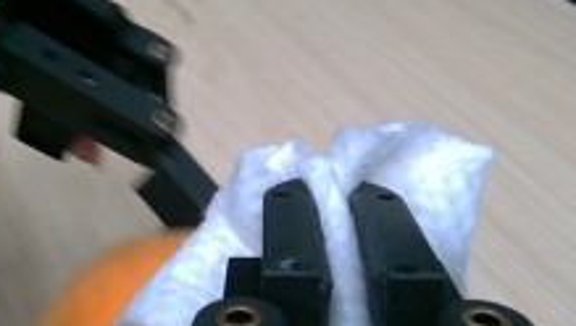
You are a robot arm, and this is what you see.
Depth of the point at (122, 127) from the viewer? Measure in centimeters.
It's about 14.8 cm away.

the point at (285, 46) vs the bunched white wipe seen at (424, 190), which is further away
The point at (285, 46) lies farther out.

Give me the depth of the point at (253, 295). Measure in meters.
The depth is 0.081 m.

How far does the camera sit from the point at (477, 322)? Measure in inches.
Roughly 2.7 in.

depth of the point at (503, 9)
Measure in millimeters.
Its depth is about 503 mm.

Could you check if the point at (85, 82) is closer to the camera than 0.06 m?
Nope

